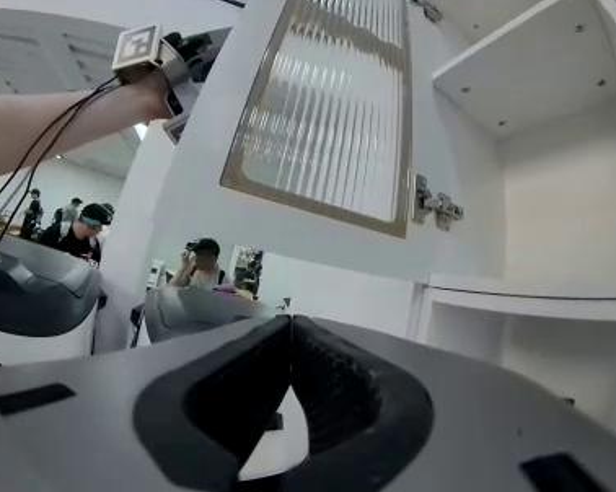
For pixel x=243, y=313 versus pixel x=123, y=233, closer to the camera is pixel x=243, y=313.
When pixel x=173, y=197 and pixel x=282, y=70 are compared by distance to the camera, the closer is pixel x=173, y=197.
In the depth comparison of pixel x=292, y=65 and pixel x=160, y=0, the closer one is pixel x=292, y=65.
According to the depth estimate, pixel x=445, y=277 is 26.3 centimeters from the camera.
